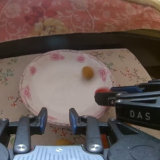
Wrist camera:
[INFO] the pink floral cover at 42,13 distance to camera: 256 mm
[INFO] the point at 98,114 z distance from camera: 193 mm
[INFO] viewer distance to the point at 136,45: 402 mm
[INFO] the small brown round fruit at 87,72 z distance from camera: 263 mm
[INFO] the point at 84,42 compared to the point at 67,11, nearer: the point at 67,11
